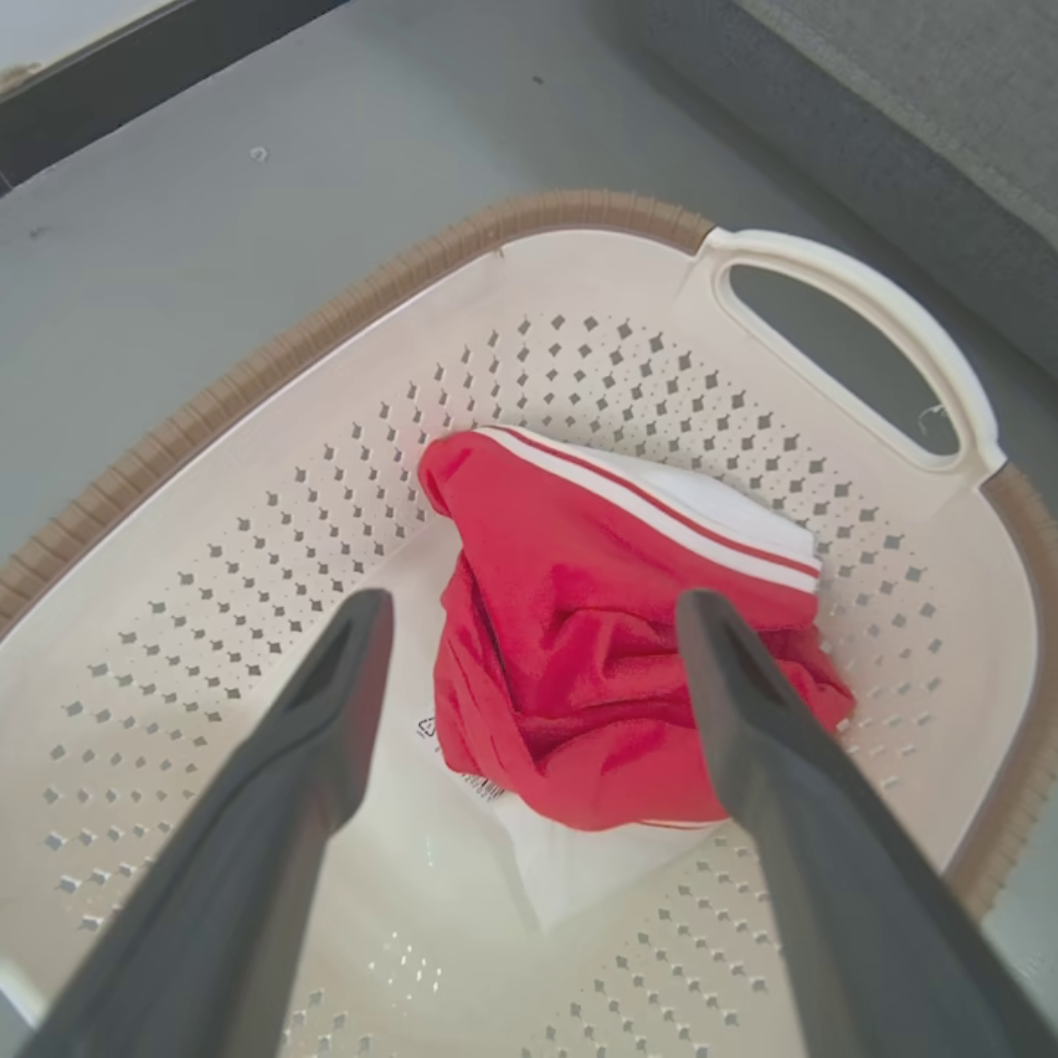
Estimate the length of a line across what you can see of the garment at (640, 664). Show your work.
Physical size ≈ 13.1 cm
Opposite edges: (628, 457), (651, 824)
Apparent size = √((651 − 628)² + (824 − 457)²) = 368 px
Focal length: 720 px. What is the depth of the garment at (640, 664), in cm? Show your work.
Depth = focal length × physical size ÷ apparent size = 720 × 13.1 ÷ 368 = 25.6 cm
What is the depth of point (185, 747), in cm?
26.8
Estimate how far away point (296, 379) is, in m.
0.200
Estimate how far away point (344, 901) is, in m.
0.274
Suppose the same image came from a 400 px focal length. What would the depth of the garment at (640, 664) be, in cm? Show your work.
Depth = focal length × physical size ÷ apparent size = 400 × 13.1 ÷ 368 = 14.2 cm
